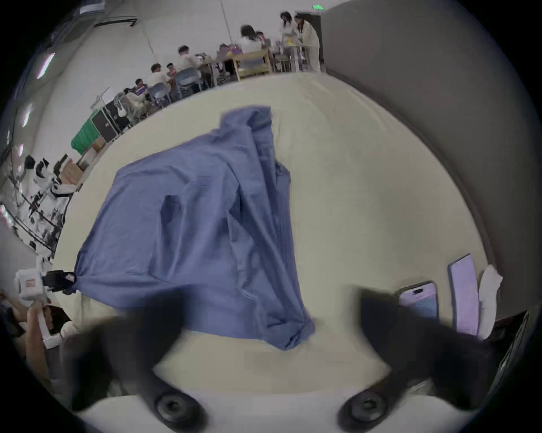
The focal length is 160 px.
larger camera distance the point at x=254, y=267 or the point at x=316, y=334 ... the point at x=254, y=267
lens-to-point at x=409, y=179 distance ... 22.3 cm
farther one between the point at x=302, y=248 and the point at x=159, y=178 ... the point at x=159, y=178
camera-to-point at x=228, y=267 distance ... 19.8 cm
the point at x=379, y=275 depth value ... 16.0 cm
